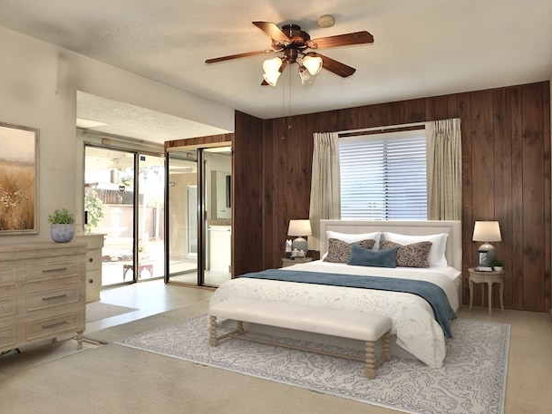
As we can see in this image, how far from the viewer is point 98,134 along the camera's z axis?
20.9 ft

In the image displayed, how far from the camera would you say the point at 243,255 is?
6.42 meters

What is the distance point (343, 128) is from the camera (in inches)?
244

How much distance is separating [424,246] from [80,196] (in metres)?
4.87

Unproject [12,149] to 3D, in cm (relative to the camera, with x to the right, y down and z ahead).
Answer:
(-220, -48, 349)

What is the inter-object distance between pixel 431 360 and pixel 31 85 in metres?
4.02

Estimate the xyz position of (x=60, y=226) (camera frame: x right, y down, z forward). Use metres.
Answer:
(-1.85, 0.17, 3.58)

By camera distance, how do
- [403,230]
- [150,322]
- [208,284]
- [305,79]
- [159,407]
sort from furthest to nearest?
[208,284] > [403,230] > [150,322] > [305,79] > [159,407]

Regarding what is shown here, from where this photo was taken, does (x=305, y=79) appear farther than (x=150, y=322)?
No

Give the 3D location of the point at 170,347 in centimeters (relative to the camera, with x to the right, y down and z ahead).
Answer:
(-92, 123, 365)

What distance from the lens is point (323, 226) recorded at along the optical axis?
6097 millimetres

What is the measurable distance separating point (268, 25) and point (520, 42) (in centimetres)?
245

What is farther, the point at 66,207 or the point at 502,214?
the point at 502,214

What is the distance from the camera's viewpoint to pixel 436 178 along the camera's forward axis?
540cm

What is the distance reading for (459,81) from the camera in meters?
4.90

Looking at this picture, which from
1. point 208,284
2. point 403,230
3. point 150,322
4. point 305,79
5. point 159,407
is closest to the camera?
point 159,407

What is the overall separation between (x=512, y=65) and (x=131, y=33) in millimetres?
3795

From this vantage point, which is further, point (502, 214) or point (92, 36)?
point (502, 214)

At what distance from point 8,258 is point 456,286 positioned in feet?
14.3

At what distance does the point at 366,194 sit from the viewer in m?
6.03

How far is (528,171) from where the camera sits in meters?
4.96

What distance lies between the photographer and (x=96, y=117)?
5.15 metres

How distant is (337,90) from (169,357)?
3662mm
